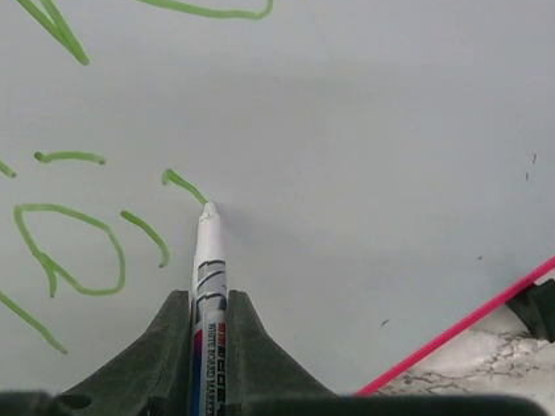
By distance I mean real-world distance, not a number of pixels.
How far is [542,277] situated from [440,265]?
0.245ft

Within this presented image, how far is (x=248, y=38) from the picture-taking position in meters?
0.168

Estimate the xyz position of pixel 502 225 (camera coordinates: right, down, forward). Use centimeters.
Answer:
(10.0, 0.8, 23.9)

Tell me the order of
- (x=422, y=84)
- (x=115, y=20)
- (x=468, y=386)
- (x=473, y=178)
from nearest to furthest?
(x=115, y=20), (x=422, y=84), (x=473, y=178), (x=468, y=386)

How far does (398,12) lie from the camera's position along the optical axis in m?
0.182

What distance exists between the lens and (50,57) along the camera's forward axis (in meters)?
0.150

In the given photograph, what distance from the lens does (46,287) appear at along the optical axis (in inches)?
7.04

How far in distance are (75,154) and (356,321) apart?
0.141 metres

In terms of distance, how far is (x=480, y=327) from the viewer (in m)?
0.276

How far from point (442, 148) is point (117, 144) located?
0.124 meters

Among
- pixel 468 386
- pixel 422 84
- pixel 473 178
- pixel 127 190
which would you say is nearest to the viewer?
pixel 127 190

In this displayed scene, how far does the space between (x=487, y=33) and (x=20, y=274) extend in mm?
188

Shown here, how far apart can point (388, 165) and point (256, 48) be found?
0.071 meters

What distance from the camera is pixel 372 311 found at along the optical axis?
235 mm

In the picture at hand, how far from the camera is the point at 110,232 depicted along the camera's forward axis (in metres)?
0.178

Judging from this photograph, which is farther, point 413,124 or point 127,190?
point 413,124

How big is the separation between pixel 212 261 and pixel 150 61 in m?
0.065

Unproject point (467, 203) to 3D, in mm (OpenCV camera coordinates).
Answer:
(80, -2, 227)

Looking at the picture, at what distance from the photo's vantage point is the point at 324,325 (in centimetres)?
22.9

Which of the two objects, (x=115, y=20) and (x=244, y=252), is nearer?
(x=115, y=20)

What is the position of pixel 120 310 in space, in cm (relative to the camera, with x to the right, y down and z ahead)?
(-6.0, 3.9, 19.2)

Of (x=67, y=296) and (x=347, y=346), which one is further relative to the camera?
(x=347, y=346)

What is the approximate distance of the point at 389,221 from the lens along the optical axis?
8.57 inches
